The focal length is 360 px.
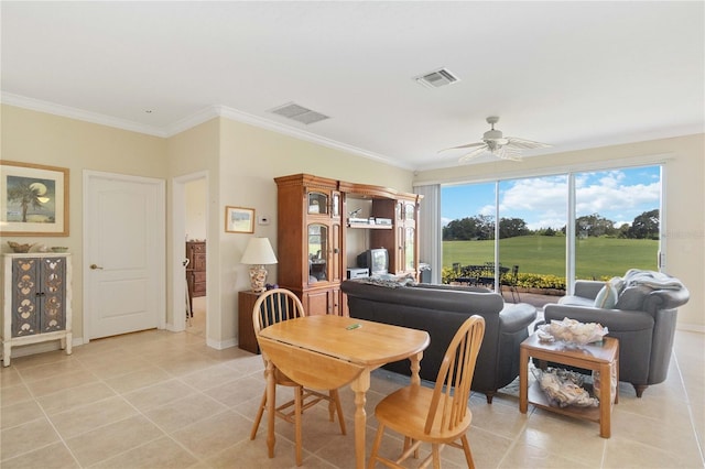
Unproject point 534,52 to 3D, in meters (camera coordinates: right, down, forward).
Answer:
(1.36, -1.36, 2.69)

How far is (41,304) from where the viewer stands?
3.53m

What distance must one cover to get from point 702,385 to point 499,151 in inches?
110

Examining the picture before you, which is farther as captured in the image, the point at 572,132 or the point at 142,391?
the point at 572,132

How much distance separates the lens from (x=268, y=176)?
439 centimetres

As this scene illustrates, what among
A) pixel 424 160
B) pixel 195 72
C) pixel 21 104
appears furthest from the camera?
pixel 424 160

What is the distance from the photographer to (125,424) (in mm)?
2373

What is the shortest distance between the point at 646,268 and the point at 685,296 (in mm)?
2646

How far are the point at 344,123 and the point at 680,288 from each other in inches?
141

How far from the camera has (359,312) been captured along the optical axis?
321cm

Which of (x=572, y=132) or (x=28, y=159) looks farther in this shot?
(x=572, y=132)

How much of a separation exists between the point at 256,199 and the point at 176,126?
1371 mm

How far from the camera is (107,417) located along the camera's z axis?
246 centimetres

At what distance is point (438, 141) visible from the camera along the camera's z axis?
5.23 m

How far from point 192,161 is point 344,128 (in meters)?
1.89

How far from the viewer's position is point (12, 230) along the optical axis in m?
3.57

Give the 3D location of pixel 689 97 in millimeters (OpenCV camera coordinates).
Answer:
(3329, -1356, 3576)

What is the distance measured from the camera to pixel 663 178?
15.7 ft

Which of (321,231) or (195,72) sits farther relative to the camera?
(321,231)

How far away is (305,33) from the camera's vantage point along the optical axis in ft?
8.02

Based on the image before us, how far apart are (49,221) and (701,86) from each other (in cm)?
651

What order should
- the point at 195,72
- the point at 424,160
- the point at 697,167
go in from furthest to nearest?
the point at 424,160, the point at 697,167, the point at 195,72

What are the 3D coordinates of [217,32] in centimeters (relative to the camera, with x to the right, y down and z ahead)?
(-91, -136, 244)
